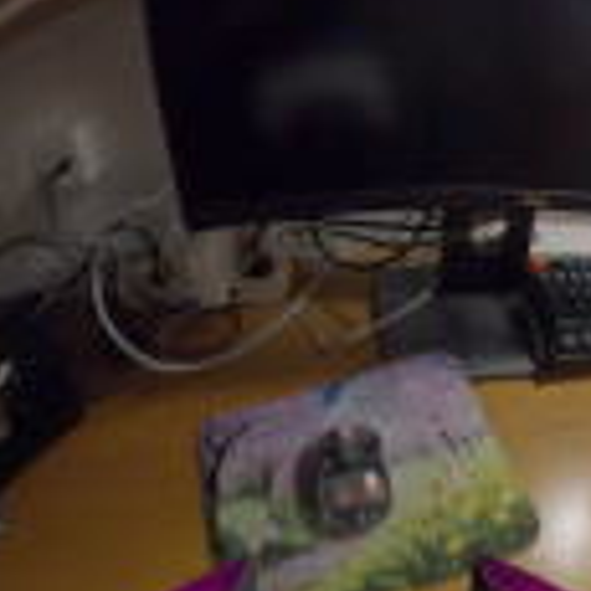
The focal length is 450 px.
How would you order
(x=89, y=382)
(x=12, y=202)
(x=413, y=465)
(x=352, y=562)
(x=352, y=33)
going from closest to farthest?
(x=352, y=33) < (x=352, y=562) < (x=413, y=465) < (x=89, y=382) < (x=12, y=202)

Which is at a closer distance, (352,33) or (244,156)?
(352,33)

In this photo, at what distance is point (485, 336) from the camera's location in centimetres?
44.8

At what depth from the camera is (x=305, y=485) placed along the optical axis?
0.354 meters

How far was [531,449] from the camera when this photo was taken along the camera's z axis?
0.345 metres

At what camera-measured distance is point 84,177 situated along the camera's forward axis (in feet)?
1.838

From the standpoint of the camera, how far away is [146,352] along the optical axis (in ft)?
1.726

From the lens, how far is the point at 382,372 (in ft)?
1.418

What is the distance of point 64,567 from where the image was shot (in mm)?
317

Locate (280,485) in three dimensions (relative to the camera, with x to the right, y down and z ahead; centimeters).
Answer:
(-1.6, 15.9, 35.7)

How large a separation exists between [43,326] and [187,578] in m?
0.466

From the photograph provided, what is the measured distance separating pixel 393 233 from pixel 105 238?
40.3 centimetres

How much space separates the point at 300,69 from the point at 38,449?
1.465ft

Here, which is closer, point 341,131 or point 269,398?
point 341,131

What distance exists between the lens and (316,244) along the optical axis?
1.889 ft

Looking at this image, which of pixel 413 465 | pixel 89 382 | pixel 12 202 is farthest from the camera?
pixel 12 202

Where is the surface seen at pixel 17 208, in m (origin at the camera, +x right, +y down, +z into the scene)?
(-0.431, -0.159, 0.584)

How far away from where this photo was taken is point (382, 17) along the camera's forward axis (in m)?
0.255

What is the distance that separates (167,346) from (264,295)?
13.5cm

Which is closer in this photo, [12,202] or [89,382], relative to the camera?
[89,382]

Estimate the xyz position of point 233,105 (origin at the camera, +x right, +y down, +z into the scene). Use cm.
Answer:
(-4.7, -13.5, 29.4)

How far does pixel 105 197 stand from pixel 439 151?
478 millimetres

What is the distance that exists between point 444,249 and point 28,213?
59.7cm
